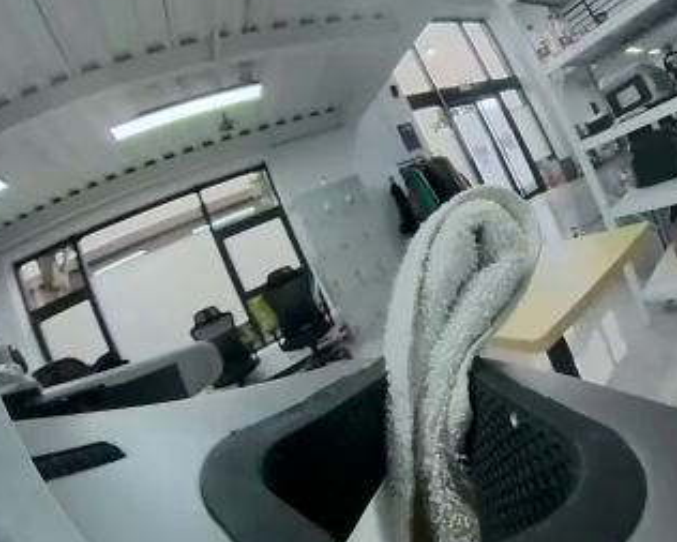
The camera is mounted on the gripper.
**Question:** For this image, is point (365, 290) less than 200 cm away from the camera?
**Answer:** nope

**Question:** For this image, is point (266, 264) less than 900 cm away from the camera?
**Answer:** yep

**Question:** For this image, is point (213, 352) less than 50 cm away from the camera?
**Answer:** yep

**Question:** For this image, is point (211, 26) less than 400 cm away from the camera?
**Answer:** yep

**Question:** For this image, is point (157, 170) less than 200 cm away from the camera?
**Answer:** nope

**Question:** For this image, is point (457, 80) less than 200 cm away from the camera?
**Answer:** nope

